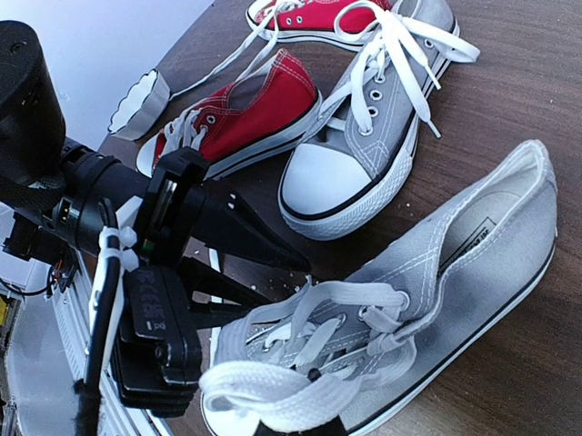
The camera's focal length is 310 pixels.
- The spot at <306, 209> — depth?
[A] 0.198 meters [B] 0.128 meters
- A
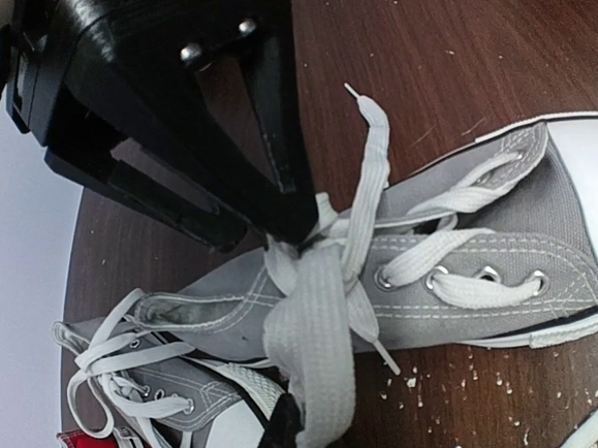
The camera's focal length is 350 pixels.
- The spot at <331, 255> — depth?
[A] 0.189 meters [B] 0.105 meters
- B
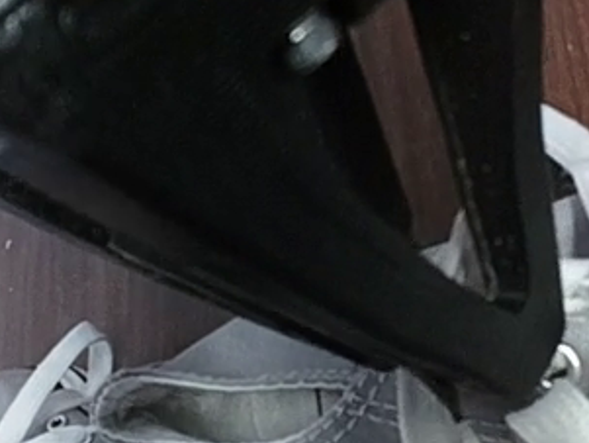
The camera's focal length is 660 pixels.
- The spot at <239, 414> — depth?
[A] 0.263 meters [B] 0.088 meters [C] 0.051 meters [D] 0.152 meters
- D
